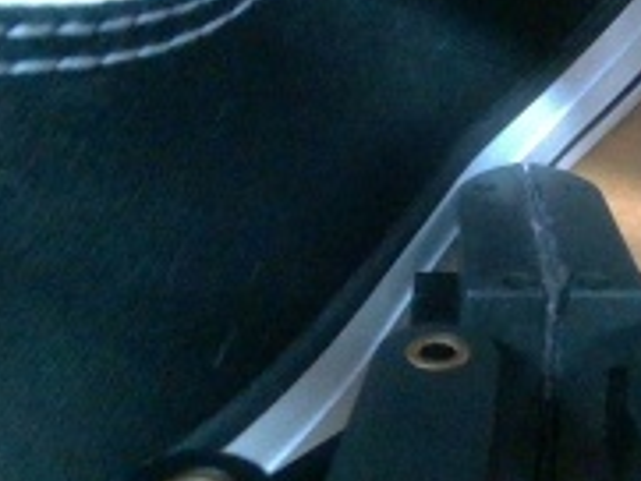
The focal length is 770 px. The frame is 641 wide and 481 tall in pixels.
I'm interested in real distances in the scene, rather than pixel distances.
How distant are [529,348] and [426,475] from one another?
0.02 m

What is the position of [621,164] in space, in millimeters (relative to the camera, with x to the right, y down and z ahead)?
(54, -14, 132)

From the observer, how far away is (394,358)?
0.239 ft

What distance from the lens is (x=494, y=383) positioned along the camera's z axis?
0.07 meters

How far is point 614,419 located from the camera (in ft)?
0.25

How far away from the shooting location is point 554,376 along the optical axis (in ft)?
0.26

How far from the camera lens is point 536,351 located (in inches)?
3.07

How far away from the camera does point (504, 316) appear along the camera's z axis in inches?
3.05

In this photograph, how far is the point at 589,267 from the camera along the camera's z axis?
79 mm

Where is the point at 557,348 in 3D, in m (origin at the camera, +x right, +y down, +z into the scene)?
(0.024, 0.011, 0.077)

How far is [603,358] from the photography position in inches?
3.02

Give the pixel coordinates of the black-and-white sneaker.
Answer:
(51,182)
